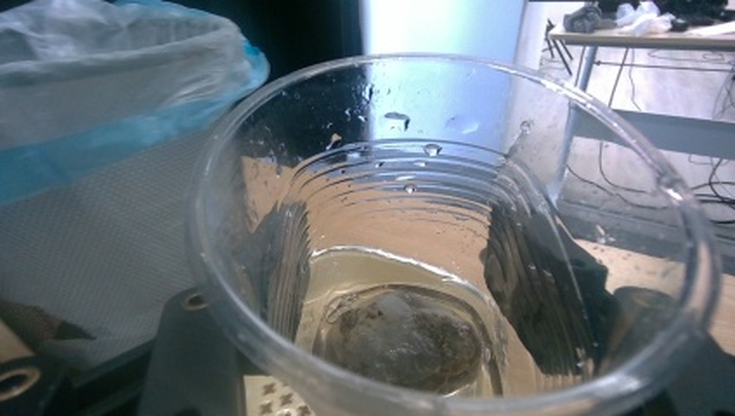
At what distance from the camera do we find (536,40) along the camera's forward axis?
1745 mm

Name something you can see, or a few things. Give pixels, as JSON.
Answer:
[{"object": "clear cup", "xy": [451, 241]}]

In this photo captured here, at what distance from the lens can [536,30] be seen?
5.561ft
